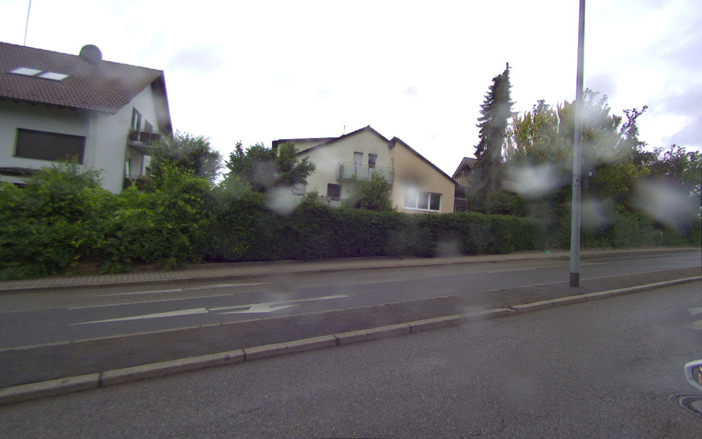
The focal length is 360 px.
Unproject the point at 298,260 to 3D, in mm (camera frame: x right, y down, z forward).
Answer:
(-2268, 1519, 14885)

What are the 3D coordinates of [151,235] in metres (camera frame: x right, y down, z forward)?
(-6.71, 0.42, 11.97)

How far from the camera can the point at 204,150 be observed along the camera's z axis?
650 inches

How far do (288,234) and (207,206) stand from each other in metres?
3.24

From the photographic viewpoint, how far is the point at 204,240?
12.9 m

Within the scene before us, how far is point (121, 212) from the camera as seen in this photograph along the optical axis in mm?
11952

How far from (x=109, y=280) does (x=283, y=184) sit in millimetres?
14920

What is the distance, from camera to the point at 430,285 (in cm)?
922

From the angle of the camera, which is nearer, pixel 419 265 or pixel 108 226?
pixel 108 226

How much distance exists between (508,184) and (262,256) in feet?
90.7

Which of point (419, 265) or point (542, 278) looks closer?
point (542, 278)

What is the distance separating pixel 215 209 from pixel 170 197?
1542mm

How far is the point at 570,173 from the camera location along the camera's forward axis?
893 centimetres

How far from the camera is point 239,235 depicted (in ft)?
44.3

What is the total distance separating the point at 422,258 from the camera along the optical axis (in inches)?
657

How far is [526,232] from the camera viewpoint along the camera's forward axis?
23083 mm

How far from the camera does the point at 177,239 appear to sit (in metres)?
12.4

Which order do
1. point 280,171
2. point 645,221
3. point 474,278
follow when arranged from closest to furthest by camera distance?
1. point 474,278
2. point 280,171
3. point 645,221

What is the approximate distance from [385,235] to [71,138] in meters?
16.6

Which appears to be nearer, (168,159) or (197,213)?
(197,213)

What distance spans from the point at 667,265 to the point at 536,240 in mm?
9984

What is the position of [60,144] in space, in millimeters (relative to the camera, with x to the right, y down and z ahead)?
(-14817, -3764, 18188)

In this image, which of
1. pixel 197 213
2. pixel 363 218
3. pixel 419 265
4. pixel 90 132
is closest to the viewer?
pixel 197 213
